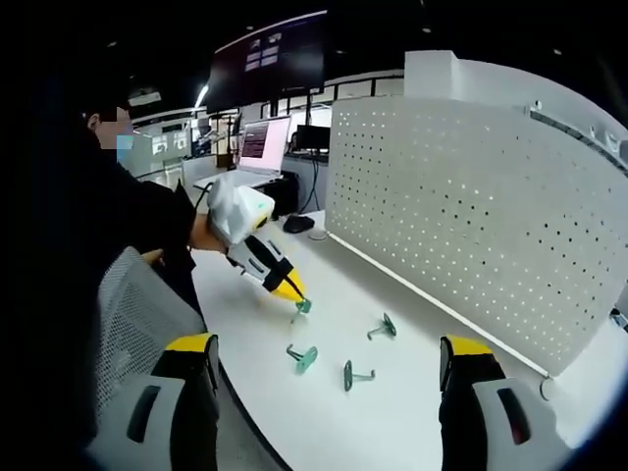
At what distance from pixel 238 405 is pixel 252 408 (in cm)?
2.0

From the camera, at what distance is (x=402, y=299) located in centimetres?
37.3

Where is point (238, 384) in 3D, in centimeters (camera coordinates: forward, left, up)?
(20.6, 11.3, -18.7)

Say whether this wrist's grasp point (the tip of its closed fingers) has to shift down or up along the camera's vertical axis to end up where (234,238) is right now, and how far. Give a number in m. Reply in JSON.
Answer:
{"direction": "up", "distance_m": 0.057}

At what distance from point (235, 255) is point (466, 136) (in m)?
0.38

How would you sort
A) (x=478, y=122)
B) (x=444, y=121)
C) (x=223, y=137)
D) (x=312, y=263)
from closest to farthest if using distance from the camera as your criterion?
(x=478, y=122), (x=444, y=121), (x=312, y=263), (x=223, y=137)

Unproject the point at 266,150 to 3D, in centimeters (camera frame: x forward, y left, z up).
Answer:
(76.3, 23.9, 36.5)

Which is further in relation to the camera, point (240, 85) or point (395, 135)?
point (240, 85)

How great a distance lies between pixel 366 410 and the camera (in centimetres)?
18.8

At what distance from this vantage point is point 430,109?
0.877 feet

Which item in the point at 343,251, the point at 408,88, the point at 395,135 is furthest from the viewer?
the point at 408,88

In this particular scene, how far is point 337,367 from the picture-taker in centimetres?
24.7

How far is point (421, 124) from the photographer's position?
29.2cm

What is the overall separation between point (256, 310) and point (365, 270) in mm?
248

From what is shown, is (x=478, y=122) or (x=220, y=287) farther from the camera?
(x=220, y=287)

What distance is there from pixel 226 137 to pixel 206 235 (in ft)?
15.29

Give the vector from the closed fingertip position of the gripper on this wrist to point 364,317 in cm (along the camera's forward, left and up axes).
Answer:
(20.6, -5.5, -7.5)

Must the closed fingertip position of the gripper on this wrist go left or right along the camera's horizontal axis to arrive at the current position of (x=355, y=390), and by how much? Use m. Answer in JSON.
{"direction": "right", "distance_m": 0.028}

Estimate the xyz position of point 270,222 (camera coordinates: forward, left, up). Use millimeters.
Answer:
(659, 179, 60)

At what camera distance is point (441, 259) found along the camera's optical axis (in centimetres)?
33.5

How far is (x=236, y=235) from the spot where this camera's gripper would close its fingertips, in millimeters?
167

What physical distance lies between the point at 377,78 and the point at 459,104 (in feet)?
13.41

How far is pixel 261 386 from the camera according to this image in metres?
0.21

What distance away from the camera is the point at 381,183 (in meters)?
0.40

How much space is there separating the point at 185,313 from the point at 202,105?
6.22 meters

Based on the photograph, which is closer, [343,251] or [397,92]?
[343,251]

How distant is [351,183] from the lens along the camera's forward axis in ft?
1.54
